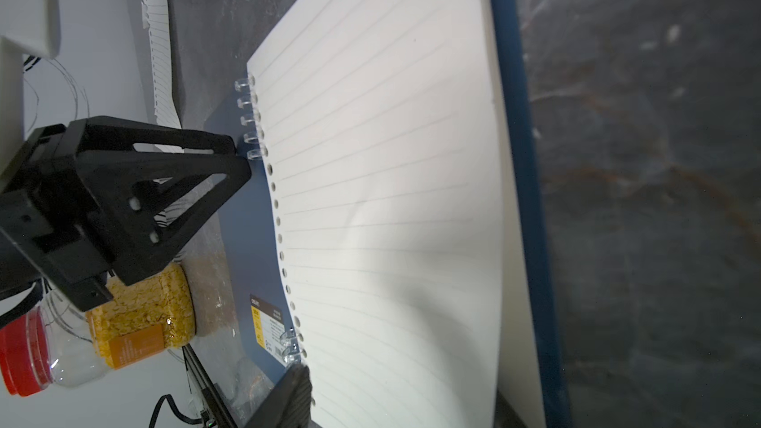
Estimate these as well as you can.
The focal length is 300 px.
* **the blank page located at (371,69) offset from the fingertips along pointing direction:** 4.9 centimeters.
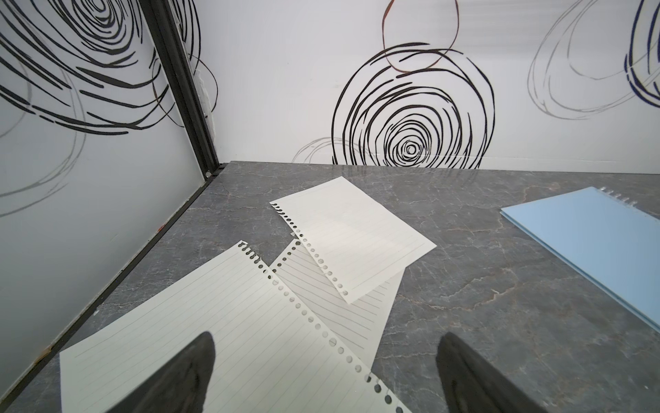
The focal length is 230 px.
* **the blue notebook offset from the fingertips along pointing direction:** 20.4 centimeters.
